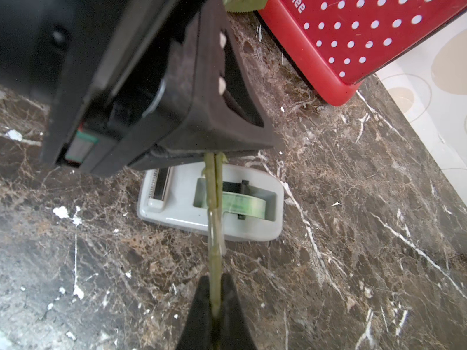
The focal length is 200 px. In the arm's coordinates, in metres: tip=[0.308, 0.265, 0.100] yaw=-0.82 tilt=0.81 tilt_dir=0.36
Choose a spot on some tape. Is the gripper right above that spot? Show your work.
Tape: pixel (178, 212)
Spot straight below the gripper: (179, 261)
Error right in the picture ≈ -0.012 m
Error up in the picture ≈ 0.036 m
Picture right, in the arm's axes = (cos(yaw), sin(yaw)) = (cos(-0.82), sin(-0.82)) = (0.682, -0.731)
Picture up, in the arm's axes = (-sin(yaw), cos(yaw)) = (0.731, 0.682)
Move = error right × picture right + error up × picture up = -0.012 × (0.682, -0.731) + 0.036 × (0.731, 0.682) = (0.018, 0.033) m
New position = tip + move = (0.308, 0.265) + (0.018, 0.033) = (0.326, 0.298) m
Length of the move = √(0.018² + 0.033²) = 0.038 m
Lined up (within 0.02 m)? 0.038 ≥ 0.02, so no
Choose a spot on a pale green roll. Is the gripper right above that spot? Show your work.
Pale green roll: pixel (242, 206)
Spot straight below the gripper: (179, 261)
Error right in the picture ≈ 0.030 m
Error up in the picture ≈ 0.041 m
Picture right, in the arm's axes = (cos(yaw), sin(yaw)) = (cos(-0.82), sin(-0.82)) = (0.682, -0.731)
Picture up, in the arm's axes = (-sin(yaw), cos(yaw)) = (0.731, 0.682)
Move = error right × picture right + error up × picture up = 0.030 × (0.682, -0.731) + 0.041 × (0.731, 0.682) = (0.050, 0.006) m
New position = tip + move = (0.308, 0.265) + (0.050, 0.006) = (0.358, 0.271) m
Length of the move = √(0.050² + 0.006²) = 0.050 m
Lined up (within 0.02 m)? 0.050 ≥ 0.02, so no
